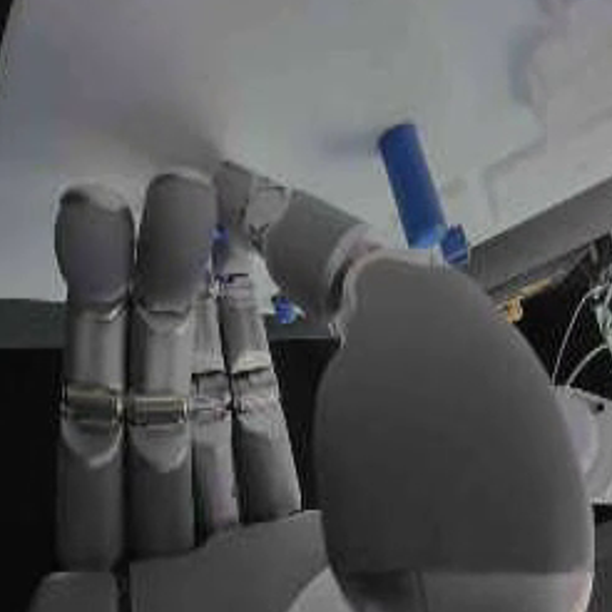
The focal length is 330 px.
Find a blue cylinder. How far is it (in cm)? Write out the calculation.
Position in the image: (419, 205)
Edges: (396, 128), (430, 245)
Apparent size = sqrt((430 - 396)**2 + (245 - 128)**2) = 122 px
Real size ~ 4.0 cm
Depth = focal length * real size / apparent size = 330 * 4.0 / 122 = 10.8 cm
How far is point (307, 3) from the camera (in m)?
0.075
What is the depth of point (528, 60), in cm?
10.6
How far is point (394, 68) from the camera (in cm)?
10.4
